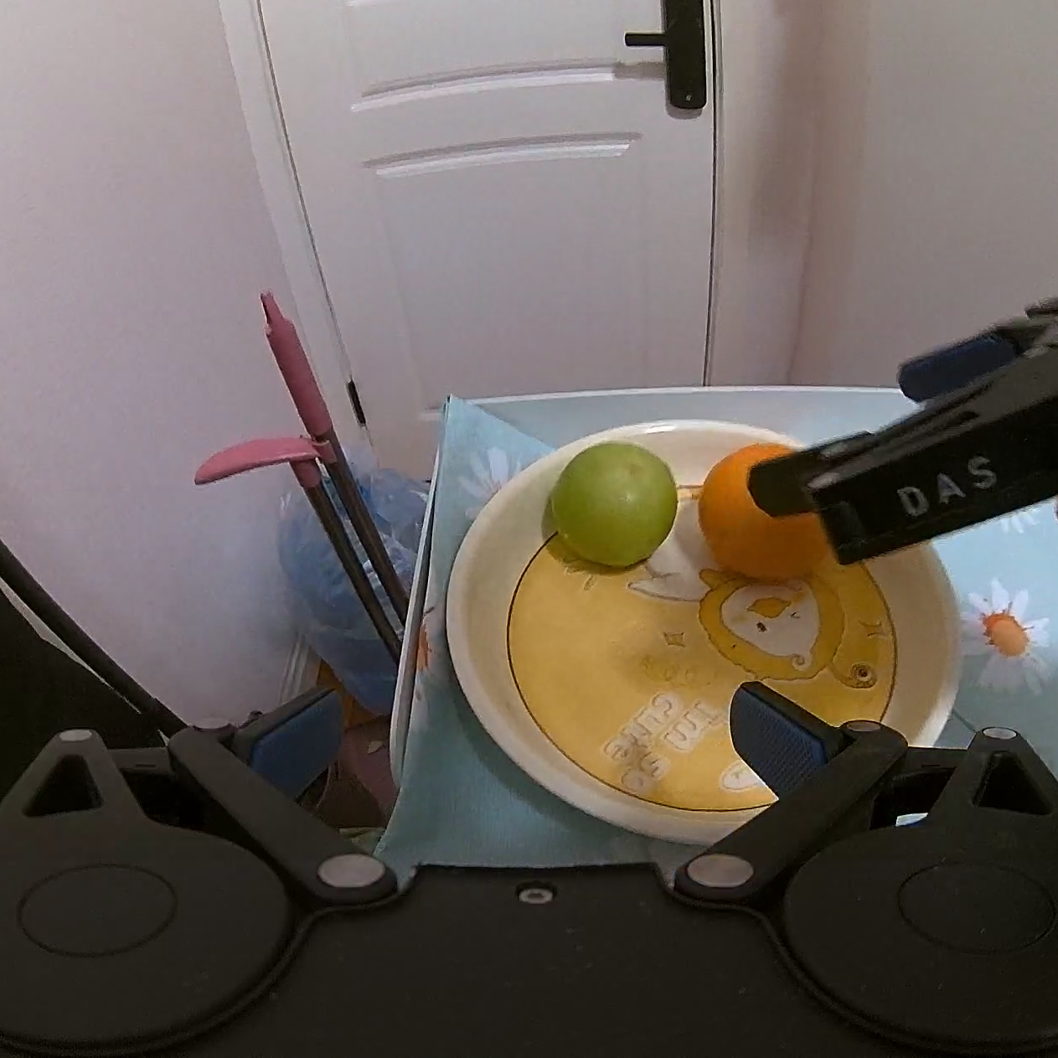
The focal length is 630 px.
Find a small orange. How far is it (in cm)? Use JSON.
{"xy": [756, 545], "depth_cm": 24.0}
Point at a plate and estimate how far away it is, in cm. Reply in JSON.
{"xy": [602, 678], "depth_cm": 23.9}
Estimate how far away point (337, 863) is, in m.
0.061
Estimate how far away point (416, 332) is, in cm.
121.8
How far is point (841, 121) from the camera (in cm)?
77.5
